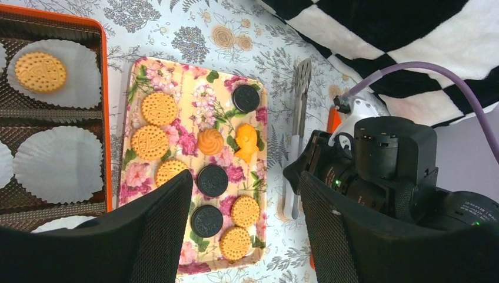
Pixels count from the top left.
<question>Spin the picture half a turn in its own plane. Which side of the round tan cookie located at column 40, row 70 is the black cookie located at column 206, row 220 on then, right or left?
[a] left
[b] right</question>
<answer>a</answer>
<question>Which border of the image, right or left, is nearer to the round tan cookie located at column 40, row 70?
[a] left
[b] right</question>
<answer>a</answer>
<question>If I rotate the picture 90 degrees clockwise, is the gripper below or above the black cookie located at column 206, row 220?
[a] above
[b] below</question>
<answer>b</answer>
